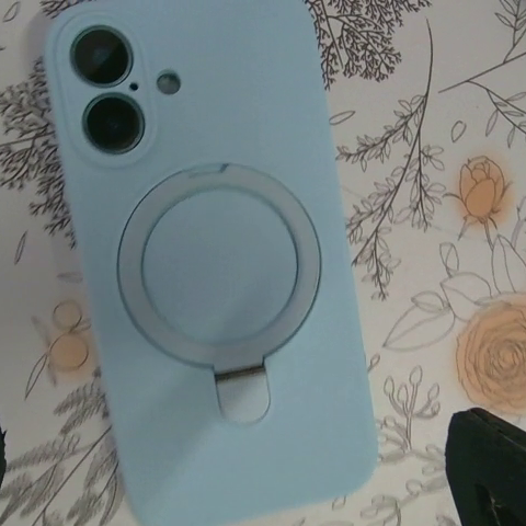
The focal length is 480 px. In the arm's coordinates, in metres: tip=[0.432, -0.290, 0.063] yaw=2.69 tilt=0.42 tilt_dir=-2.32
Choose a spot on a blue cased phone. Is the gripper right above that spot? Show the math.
Blue cased phone: pixel (210, 273)
Where the gripper would land: (208, 380)
Gap right in the picture ≈ 0.001 m
Gap up in the picture ≈ 0.030 m
Picture right, in the arm's axes = (cos(yaw), sin(yaw)) = (cos(2.69), sin(2.69)) = (-0.900, 0.436)
Picture up, in the arm's axes = (-sin(yaw), cos(yaw)) = (-0.436, -0.900)
Move = gap right × picture right + gap up × picture up = 0.001 × (-0.900, 0.436) + 0.030 × (-0.436, -0.900) = (-0.014, -0.027) m
New position = tip + move = (0.432, -0.290) + (-0.014, -0.027) = (0.418, -0.317) m
Distance to move = √((-0.014)² + (-0.027)²) = 0.030 m
Lined up (within 0.02 m)? 0.030 ≥ 0.02, so no
